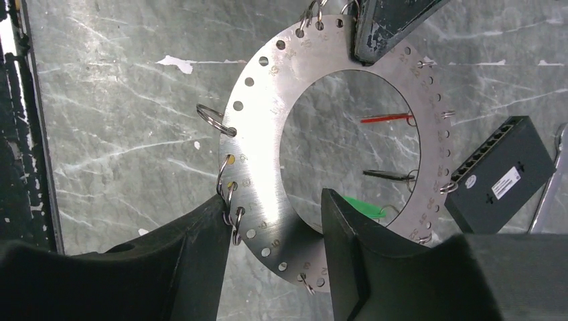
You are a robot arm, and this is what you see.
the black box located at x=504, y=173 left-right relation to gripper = right
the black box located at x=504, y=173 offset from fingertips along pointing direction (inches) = 6.0
